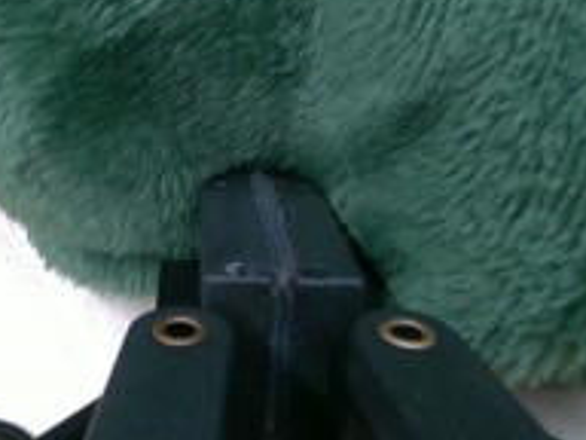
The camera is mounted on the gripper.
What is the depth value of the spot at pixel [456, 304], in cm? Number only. 8.5
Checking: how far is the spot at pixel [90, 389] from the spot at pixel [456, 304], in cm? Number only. 6.2
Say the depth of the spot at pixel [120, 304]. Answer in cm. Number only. 11.1
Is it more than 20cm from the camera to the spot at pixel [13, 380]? no
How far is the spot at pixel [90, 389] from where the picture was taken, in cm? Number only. 11.0
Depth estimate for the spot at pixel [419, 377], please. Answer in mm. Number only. 65
